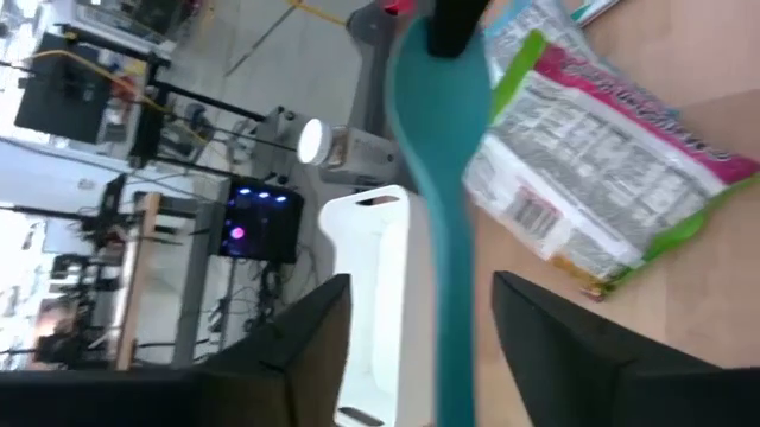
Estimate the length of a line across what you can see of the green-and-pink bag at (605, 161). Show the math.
Actual span ≈ 11.5 cm
Edges: (543, 257), (649, 94)
Span in pixels = √((649 − 543)² + (257 − 94)²) = 194 px
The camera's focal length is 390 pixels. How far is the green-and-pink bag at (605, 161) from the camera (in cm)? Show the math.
Depth = focal length × actual span / span in pixels = 390 × 11.5 / 194 = 23.1 cm
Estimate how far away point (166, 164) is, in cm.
280.4
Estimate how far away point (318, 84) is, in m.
2.73
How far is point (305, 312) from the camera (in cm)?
7.9
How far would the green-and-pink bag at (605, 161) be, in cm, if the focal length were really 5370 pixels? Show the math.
Depth = focal length × actual span / span in pixels = 5370 × 11.5 / 194 = 318.3 cm
